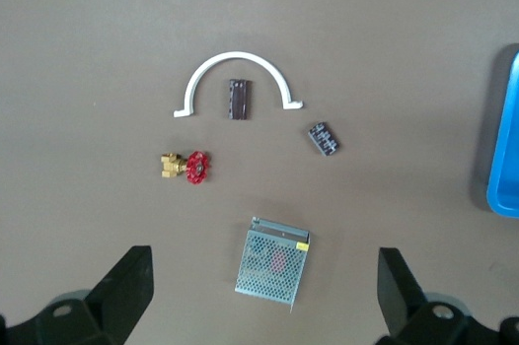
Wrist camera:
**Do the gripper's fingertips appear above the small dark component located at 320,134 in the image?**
no

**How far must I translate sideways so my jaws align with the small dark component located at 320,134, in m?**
0.056 m right

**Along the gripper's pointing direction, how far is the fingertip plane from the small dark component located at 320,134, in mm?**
about 420 mm

